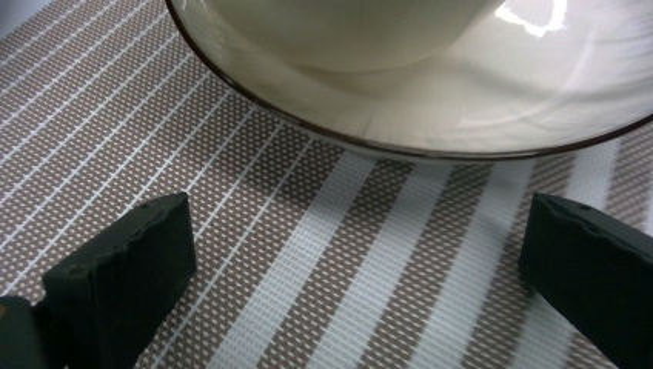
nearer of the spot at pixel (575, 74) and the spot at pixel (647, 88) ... the spot at pixel (647, 88)
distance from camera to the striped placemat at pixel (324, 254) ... 9.8 centimetres
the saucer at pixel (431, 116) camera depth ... 10.8 centimetres
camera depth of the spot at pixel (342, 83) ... 11.5 centimetres
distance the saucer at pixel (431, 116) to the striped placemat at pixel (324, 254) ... 5.6 centimetres
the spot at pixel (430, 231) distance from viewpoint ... 10.0 centimetres
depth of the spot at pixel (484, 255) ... 9.6 centimetres
